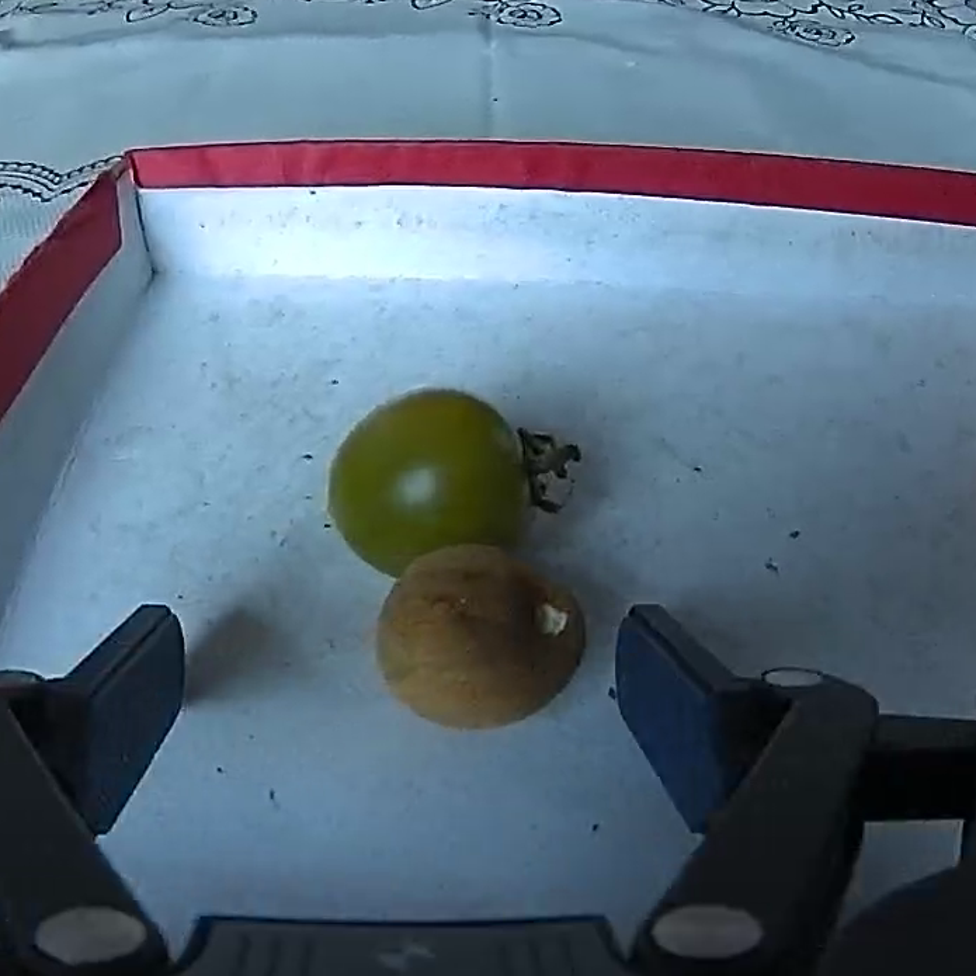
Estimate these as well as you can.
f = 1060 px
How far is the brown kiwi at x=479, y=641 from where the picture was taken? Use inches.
5.9 in.

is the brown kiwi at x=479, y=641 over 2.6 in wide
Nope.

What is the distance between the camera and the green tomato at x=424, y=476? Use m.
0.168 m.

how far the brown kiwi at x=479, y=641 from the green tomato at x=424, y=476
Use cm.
3.0 cm.

